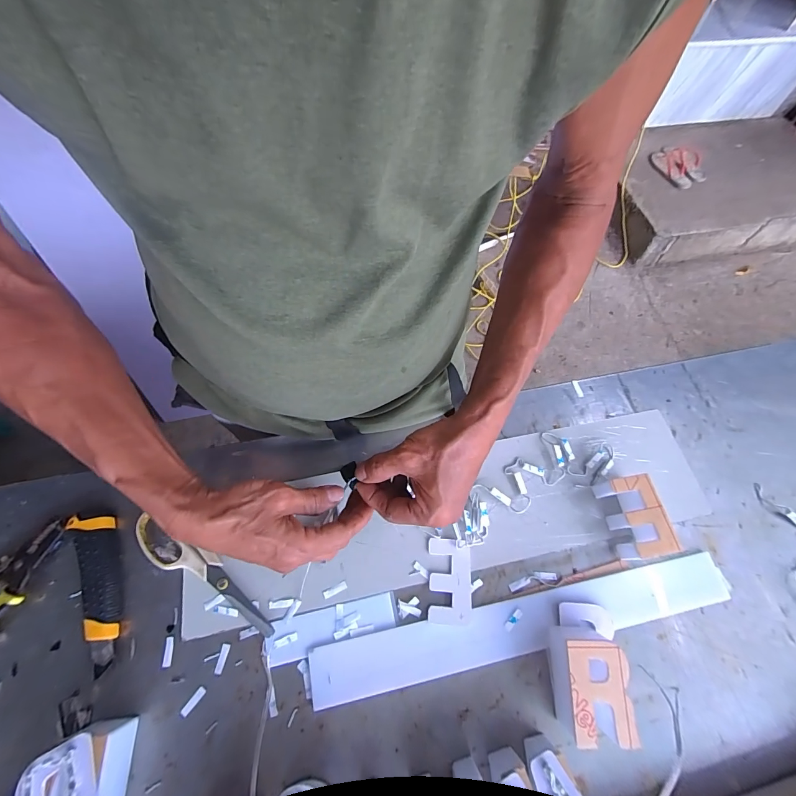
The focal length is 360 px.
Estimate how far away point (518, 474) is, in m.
0.43
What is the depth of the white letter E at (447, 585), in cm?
39.5
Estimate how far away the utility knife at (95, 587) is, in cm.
37.8
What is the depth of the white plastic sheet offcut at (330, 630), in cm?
37.8
